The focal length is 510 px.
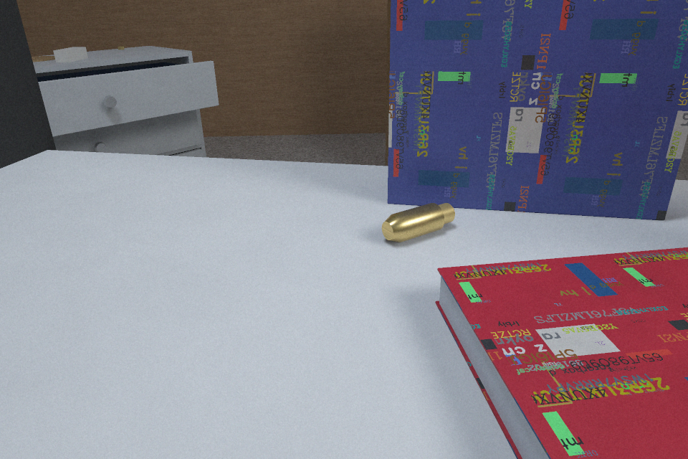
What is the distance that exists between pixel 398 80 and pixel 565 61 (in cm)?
10.7

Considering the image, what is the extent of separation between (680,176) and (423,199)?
2450 mm

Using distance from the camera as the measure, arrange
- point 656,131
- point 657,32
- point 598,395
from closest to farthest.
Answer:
point 598,395, point 657,32, point 656,131

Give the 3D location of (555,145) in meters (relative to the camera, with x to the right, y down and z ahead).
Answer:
(0.145, -0.058, 0.351)

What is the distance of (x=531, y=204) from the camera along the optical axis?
1.219 feet

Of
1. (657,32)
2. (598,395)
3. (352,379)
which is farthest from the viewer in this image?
(657,32)

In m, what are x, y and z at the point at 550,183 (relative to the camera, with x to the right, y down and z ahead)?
(0.146, -0.033, 0.362)

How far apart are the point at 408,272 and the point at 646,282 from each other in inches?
4.72

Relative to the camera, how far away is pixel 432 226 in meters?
0.337

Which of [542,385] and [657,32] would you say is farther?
[657,32]

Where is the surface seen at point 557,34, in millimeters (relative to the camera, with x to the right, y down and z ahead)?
(134, -122, 322)

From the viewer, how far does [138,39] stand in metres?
2.893

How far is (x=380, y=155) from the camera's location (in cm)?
271.7

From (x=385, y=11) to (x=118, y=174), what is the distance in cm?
266.8

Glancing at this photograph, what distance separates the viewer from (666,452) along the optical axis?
15.7cm

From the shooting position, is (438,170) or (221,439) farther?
(438,170)

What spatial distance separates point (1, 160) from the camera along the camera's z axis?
498mm

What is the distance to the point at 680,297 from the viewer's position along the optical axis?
233mm

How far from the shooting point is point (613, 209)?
14.21 inches

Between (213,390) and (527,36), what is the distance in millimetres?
279

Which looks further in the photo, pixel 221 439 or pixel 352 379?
pixel 352 379

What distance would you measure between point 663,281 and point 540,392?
11.1 cm

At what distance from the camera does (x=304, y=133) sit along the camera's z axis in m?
3.126
